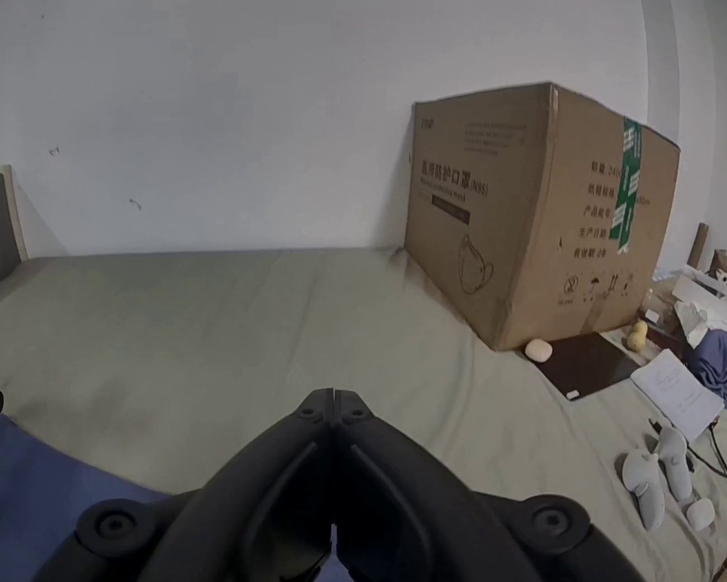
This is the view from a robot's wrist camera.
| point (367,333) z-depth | 60.5 cm |
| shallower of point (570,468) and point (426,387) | Point (570,468) |
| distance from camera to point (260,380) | 46.5 cm |
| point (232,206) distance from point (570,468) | 103.8 cm |
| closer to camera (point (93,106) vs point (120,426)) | Point (120,426) |
